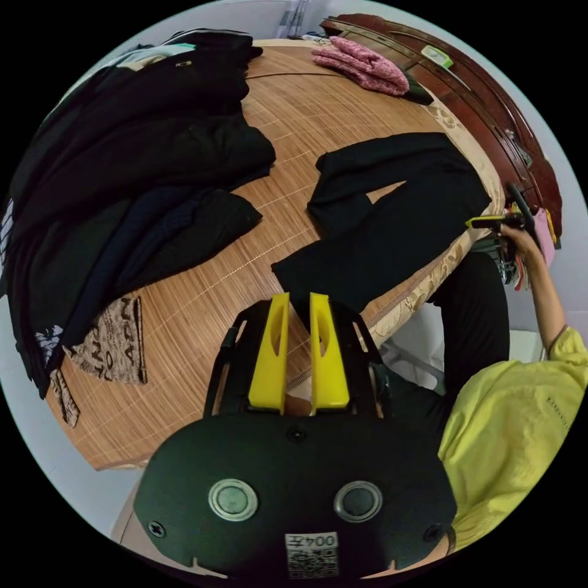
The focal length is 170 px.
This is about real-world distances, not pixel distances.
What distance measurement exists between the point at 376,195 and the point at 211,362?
1.287 ft

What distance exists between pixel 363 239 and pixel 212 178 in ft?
0.78

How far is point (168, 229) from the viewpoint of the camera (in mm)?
173

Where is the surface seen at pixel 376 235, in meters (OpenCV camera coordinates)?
(0.132, -0.104, 0.255)

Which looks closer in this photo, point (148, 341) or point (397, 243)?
point (148, 341)

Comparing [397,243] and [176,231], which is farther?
[397,243]

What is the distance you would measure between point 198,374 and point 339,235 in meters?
0.28

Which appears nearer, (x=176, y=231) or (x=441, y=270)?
(x=176, y=231)

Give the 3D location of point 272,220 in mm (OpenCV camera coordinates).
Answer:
(-34, -114, 236)

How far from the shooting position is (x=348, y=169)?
234mm

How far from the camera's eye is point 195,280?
0.21 m

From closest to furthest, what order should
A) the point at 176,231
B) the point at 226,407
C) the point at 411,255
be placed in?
the point at 226,407 → the point at 176,231 → the point at 411,255

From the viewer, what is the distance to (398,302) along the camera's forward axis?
0.27m

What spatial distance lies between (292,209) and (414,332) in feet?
3.55

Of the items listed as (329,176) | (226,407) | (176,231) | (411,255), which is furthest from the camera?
(411,255)

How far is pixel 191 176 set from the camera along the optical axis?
159 millimetres

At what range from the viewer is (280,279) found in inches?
9.15

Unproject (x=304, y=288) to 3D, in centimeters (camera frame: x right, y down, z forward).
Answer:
(1.1, -1.5, 23.7)

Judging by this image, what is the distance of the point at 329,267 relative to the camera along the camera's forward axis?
0.794 feet

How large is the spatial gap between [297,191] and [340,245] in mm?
112

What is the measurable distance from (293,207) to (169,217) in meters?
0.18

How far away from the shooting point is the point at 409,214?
0.893 ft

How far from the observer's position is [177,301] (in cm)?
20.9
